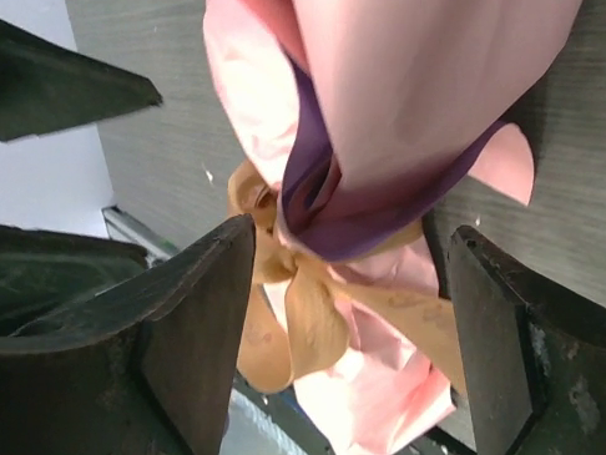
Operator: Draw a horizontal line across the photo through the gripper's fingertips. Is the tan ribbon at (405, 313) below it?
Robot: Yes
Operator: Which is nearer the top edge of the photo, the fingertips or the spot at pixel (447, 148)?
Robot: The spot at pixel (447, 148)
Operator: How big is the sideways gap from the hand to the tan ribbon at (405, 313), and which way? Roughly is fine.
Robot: Right: 19 mm
